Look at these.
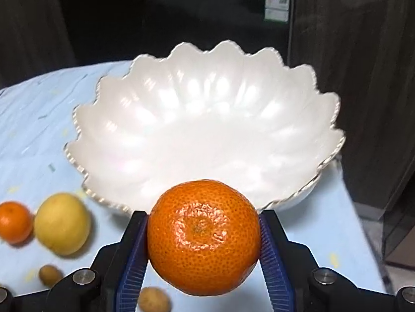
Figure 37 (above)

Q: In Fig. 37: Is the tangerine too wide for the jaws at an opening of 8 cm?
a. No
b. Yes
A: a. No
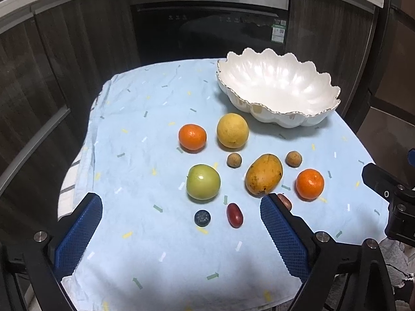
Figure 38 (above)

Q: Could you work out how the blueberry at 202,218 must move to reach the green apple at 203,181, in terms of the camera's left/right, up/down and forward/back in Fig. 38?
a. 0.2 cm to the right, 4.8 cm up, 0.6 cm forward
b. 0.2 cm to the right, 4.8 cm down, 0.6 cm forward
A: a. 0.2 cm to the right, 4.8 cm up, 0.6 cm forward
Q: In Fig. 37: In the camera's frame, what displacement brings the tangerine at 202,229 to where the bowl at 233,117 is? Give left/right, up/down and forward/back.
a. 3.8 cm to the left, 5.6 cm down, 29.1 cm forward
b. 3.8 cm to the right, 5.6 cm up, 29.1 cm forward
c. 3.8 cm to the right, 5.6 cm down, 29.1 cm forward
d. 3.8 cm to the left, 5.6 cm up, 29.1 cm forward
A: b. 3.8 cm to the right, 5.6 cm up, 29.1 cm forward
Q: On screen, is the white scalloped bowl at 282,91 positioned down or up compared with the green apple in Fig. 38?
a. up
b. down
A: a. up
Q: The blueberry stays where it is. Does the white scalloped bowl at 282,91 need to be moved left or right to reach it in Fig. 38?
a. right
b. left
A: b. left
